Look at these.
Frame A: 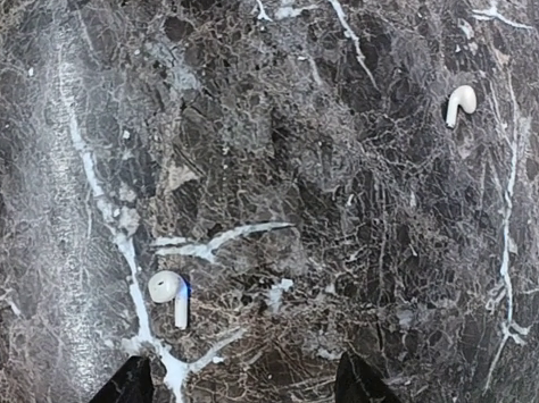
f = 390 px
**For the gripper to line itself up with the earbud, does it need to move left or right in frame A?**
left

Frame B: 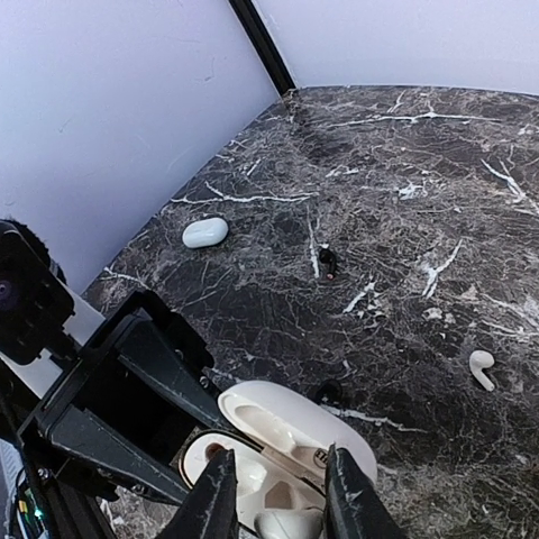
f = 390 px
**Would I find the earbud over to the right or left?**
right

